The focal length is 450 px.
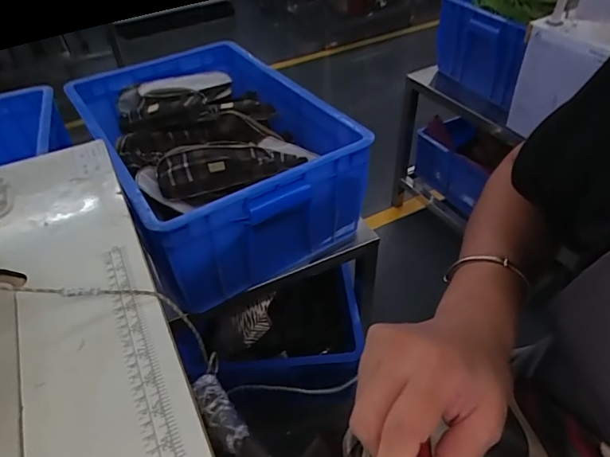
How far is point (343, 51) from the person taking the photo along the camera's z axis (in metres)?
2.379

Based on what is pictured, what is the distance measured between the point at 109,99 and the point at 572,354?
0.882 meters

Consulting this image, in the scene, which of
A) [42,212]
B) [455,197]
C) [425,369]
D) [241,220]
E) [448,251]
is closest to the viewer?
[425,369]

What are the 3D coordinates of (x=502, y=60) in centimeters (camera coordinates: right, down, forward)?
(43.9, -37.3, 99.8)

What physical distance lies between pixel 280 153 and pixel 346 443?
46.9 cm

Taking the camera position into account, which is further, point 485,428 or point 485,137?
point 485,137

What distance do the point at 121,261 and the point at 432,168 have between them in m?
1.190

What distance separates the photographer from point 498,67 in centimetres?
100.9

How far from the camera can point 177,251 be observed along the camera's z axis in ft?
1.932

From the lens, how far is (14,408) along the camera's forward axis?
0.321 m

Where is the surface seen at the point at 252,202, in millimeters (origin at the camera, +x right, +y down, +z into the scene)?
(-71, -35, 600)

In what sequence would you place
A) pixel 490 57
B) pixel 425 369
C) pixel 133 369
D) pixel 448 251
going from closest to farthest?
pixel 425 369 → pixel 133 369 → pixel 490 57 → pixel 448 251

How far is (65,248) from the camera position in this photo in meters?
0.427

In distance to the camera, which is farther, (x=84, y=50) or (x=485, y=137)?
(x=84, y=50)

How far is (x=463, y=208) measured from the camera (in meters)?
1.456

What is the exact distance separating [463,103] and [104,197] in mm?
935

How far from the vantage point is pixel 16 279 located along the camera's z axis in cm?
41.1

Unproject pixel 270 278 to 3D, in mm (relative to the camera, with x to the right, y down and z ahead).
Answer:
(-57, 82, 735)

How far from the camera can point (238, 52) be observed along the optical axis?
969 mm

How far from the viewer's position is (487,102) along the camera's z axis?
1.077 m

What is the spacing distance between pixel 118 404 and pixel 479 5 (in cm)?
112.3

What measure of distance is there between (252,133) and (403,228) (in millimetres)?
732

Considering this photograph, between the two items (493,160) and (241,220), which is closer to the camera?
(241,220)
